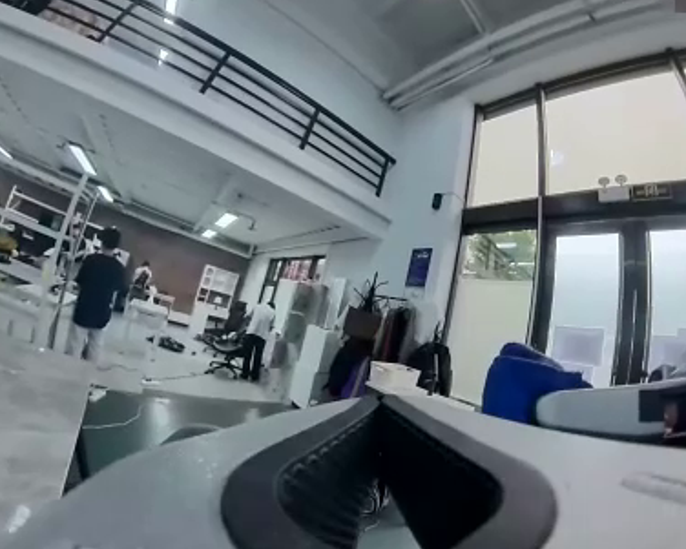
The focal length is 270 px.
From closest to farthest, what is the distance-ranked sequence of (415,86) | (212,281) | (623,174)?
1. (623,174)
2. (415,86)
3. (212,281)

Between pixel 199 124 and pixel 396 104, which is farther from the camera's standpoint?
pixel 396 104

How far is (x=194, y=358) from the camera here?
4.882 m

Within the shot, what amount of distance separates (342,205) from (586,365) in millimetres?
3069

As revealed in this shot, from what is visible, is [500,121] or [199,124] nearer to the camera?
[199,124]

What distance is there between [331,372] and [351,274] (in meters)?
1.679

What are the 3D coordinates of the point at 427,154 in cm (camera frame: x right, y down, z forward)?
(115.3, -169.0, 351.0)

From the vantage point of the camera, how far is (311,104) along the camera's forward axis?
3217 mm

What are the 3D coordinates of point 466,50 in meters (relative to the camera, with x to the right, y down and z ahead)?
(1.572, -3.058, 2.830)

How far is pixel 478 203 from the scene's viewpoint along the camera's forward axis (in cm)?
302.5

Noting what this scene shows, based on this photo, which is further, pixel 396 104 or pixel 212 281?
pixel 212 281

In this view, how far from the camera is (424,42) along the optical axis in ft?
10.738

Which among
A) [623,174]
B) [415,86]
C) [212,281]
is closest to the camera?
[623,174]

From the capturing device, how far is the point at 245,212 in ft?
16.464

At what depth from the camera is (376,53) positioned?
11.828 feet

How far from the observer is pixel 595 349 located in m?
1.679

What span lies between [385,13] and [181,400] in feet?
18.618

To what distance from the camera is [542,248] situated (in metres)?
2.217

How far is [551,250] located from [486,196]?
1101 mm

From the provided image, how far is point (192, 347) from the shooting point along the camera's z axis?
5.605 meters

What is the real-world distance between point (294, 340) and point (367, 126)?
335.7 cm

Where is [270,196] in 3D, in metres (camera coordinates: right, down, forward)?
(-1.073, -1.142, 3.961)

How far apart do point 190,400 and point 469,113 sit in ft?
16.734
